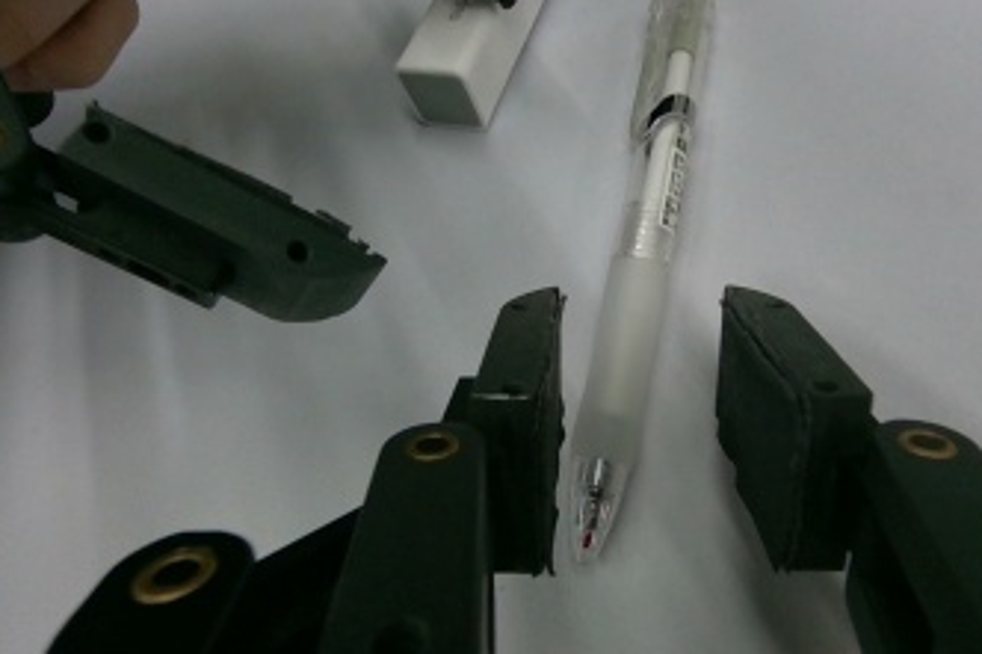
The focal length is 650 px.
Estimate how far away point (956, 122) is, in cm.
13.5
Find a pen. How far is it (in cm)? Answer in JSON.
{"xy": [678, 36], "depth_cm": 15.3}
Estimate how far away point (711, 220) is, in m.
0.135
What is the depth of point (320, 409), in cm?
13.1
